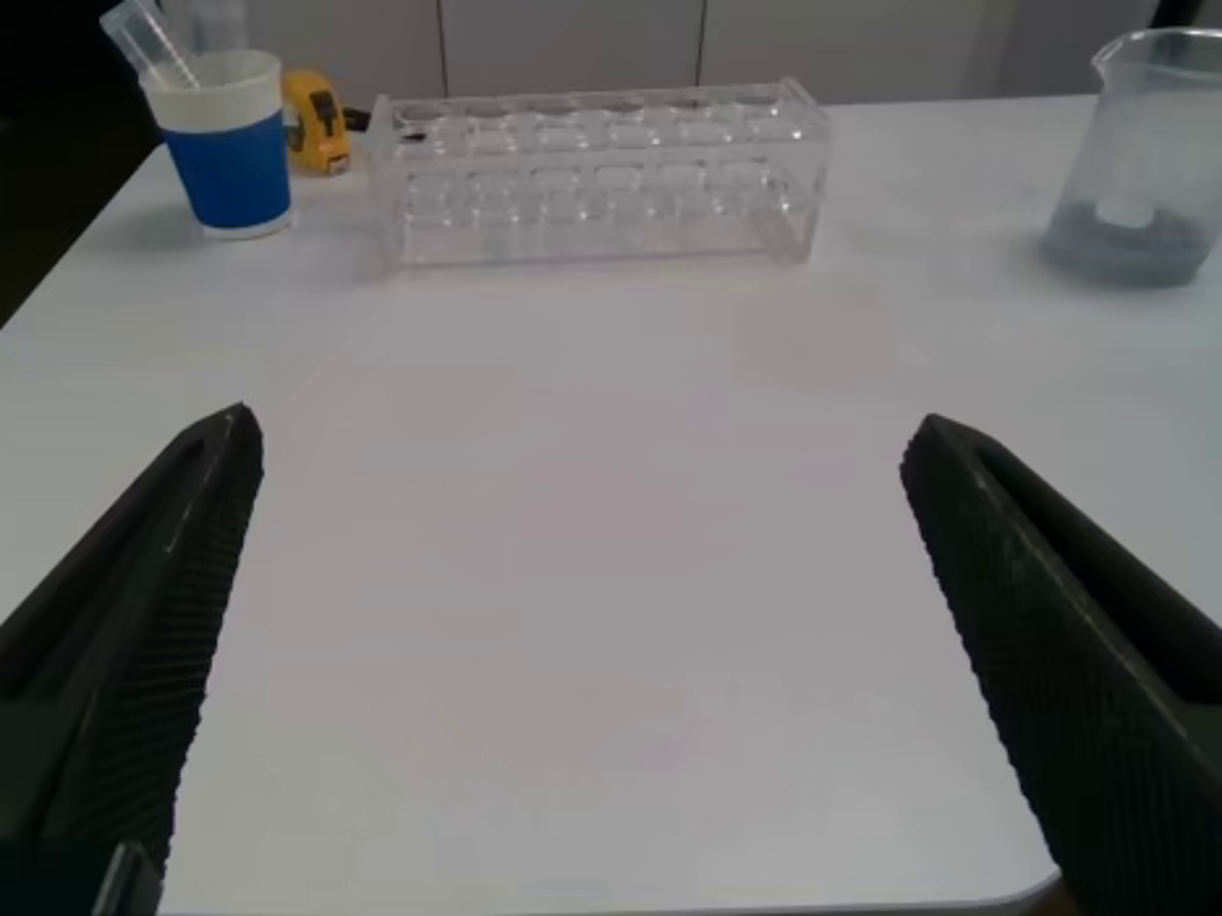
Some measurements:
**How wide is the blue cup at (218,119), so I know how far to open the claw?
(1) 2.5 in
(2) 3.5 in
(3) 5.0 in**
(1)

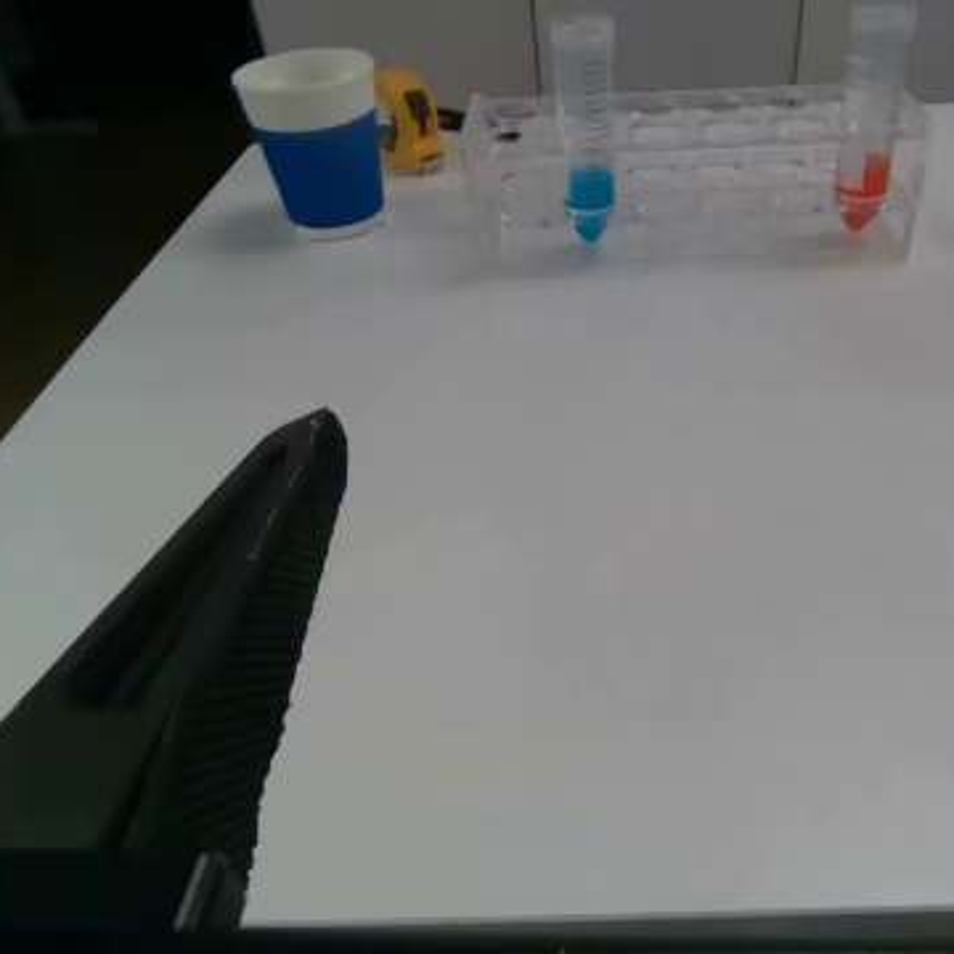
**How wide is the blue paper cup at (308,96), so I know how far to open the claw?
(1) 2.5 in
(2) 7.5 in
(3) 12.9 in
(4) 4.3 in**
(1)

